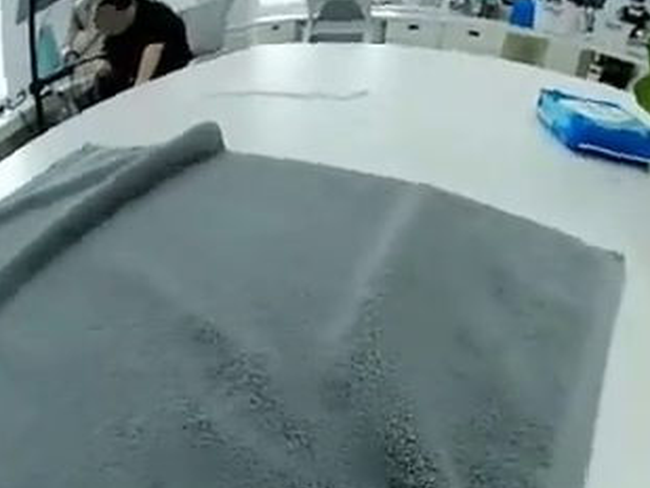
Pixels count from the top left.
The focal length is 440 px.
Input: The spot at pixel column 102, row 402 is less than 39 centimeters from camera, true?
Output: Yes
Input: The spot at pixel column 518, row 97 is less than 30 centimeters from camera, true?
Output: No
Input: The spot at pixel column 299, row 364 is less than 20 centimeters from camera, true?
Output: Yes
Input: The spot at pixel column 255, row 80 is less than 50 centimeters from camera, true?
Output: No
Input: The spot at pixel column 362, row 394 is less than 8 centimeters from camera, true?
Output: No
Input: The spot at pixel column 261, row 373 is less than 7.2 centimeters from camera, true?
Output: No
